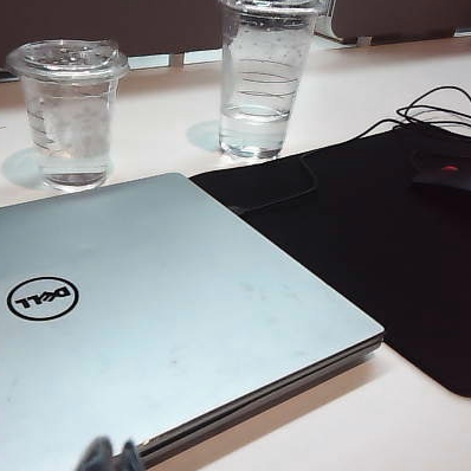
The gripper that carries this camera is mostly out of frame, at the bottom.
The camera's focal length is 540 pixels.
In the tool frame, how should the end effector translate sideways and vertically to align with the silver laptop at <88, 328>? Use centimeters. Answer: 3.6 cm left / 10.6 cm down.
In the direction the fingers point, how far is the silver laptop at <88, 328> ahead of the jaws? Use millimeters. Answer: 173 mm.
